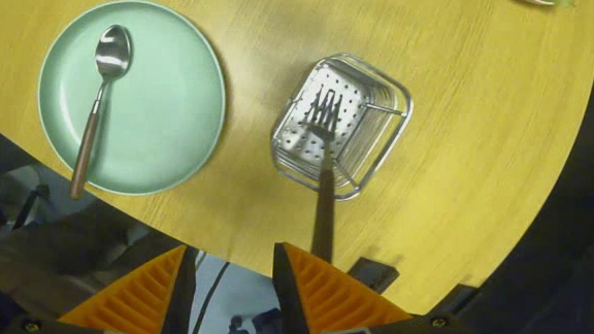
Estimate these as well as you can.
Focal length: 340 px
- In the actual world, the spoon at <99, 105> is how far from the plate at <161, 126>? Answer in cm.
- roughly 7.0cm
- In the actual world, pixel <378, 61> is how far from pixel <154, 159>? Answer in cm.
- roughly 25.7cm
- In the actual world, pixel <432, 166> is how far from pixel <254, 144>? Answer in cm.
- roughly 19.6cm
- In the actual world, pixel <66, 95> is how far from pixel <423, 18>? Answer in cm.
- roughly 39.7cm
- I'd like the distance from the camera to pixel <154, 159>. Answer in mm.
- I'd say 326mm.
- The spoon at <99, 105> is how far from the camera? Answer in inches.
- 11.6in, roughly.
